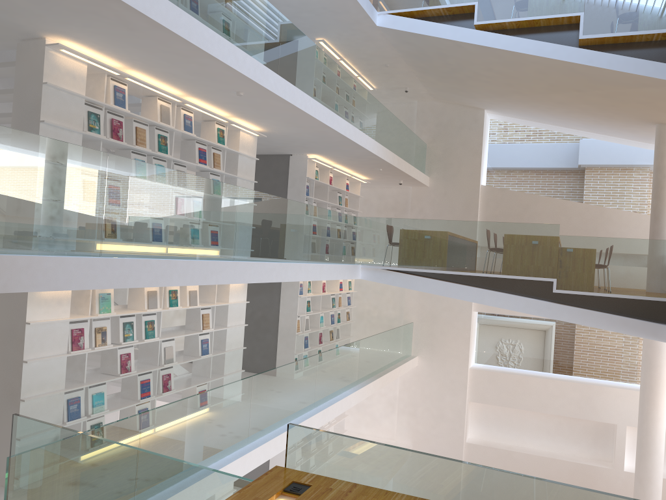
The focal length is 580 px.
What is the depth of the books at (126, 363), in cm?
608.8
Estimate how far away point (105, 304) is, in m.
5.743
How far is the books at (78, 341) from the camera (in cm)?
546.8
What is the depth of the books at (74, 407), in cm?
547.1
